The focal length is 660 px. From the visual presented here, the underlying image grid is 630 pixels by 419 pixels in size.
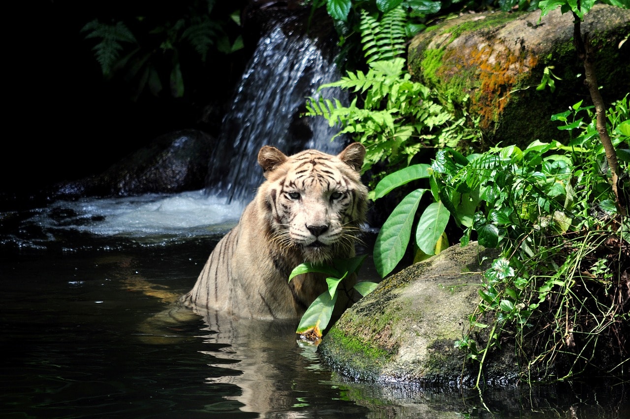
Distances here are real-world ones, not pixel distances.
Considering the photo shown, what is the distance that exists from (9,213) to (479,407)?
25.6ft

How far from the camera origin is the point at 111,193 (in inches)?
421

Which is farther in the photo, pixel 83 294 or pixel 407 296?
pixel 83 294

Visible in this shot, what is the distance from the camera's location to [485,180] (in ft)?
10.1

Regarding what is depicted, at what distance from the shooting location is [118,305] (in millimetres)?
4789

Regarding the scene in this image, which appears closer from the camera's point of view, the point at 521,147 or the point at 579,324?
the point at 579,324

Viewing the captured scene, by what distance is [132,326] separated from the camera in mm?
4184

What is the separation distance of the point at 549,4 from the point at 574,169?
89 cm

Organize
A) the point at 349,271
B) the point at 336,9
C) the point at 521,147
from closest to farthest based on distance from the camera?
the point at 349,271
the point at 521,147
the point at 336,9

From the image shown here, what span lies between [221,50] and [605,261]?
924 cm

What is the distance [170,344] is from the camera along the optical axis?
12.2 ft

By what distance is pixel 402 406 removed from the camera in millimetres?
2641

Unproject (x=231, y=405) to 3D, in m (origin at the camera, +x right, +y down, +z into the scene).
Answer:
(-0.34, 0.78, 2.64)

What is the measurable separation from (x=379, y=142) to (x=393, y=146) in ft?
0.42

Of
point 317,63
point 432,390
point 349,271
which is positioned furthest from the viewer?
point 317,63

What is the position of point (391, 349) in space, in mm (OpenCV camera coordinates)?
(351, 640, 3035)

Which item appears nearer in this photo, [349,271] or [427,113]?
[349,271]

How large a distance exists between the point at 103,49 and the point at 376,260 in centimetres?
865

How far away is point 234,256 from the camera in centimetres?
459

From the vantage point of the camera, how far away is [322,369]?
3174mm

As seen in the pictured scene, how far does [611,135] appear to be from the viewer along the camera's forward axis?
10.1 ft

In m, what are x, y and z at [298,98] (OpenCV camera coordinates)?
(-0.22, -1.49, 8.93)

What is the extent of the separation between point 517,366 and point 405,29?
176 inches
